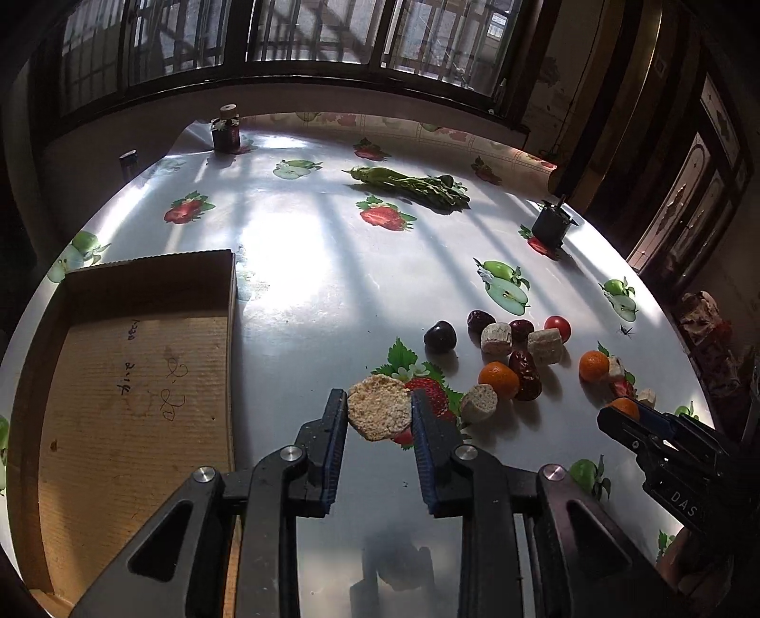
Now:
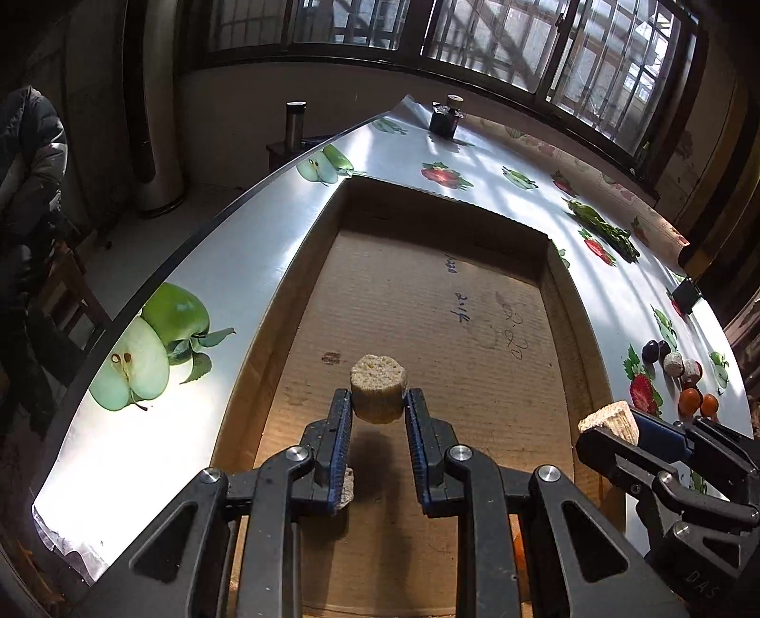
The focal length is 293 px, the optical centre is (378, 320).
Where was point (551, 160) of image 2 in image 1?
[354, 130]
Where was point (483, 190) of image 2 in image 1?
[226, 208]
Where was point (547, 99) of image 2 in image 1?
[382, 65]
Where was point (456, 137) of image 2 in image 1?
[242, 145]
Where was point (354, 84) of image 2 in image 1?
[184, 113]
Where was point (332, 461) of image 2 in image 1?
on the gripper
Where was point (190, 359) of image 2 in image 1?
out of view
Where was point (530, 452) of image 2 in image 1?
hidden
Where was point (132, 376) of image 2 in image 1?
out of view
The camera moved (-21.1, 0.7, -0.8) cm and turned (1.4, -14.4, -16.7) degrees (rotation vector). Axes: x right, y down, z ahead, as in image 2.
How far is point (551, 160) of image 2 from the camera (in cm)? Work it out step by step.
Match in image 1: (354, 130)
Lens distortion: too large to triangulate
Estimated depth: about 52.4 cm
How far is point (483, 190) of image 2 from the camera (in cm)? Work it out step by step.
Match in image 1: (226, 208)
Lens distortion: too large to triangulate
Estimated depth: about 36.3 cm
